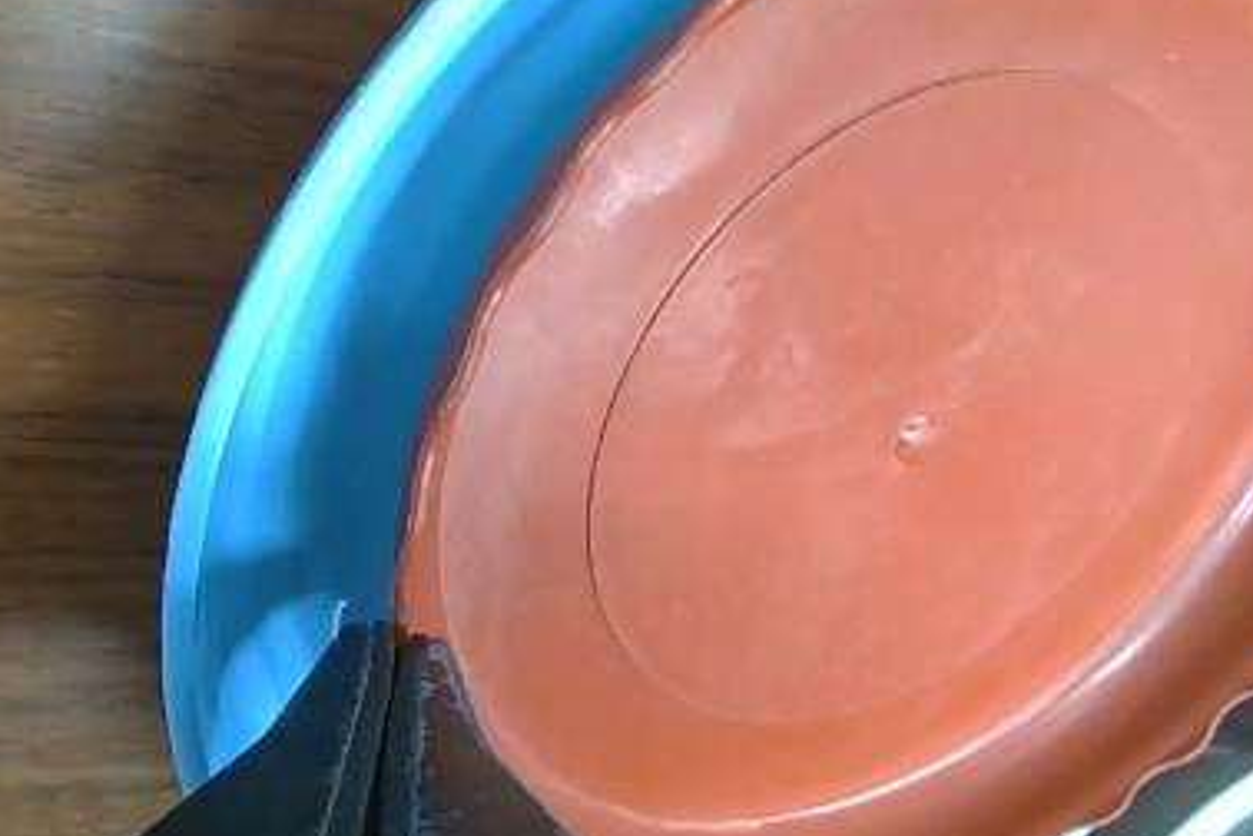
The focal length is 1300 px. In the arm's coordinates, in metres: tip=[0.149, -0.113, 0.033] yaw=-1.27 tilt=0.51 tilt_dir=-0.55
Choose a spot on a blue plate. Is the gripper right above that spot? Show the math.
Blue plate: pixel (290, 499)
Where the gripper would land: (330, 549)
Offset right in the picture ≈ -0.011 m
Offset up in the picture ≈ 0.022 m
Picture right, in the arm's axes = (cos(yaw), sin(yaw)) = (cos(-1.27), sin(-1.27)) = (0.296, -0.955)
Picture up, in the arm's axes = (-sin(yaw), cos(yaw)) = (0.955, 0.296)
Move = offset right × picture right + offset up × picture up = -0.011 × (0.296, -0.955) + 0.022 × (0.955, 0.296) = (0.018, 0.017) m
Target = tip + move = (0.149, -0.113) + (0.018, 0.017) = (0.167, -0.096) m
Distance to move = √(0.018² + 0.017²) = 0.025 m
Lined up (within 0.02 m)? 0.025 ≥ 0.02, so no
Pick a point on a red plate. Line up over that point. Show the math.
Red plate: pixel (972, 353)
Where the gripper would land: (330, 549)
Offset right in the picture ≈ 0.081 m
Offset up in the picture ≈ 0.024 m
Picture right, in the arm's axes = (cos(yaw), sin(yaw)) = (cos(-1.27), sin(-1.27)) = (0.296, -0.955)
Picture up, in the arm's axes = (-sin(yaw), cos(yaw)) = (0.955, 0.296)
Move = offset right × picture right + offset up × picture up = 0.081 × (0.296, -0.955) + 0.024 × (0.955, 0.296) = (0.047, -0.070) m
Target = tip + move = (0.149, -0.113) + (0.047, -0.070) = (0.196, -0.183) m
Distance to move = √(0.047² + (-0.070)²) = 0.084 m
Already lined up (within 0.02 m)? 0.084 ≥ 0.02, so no
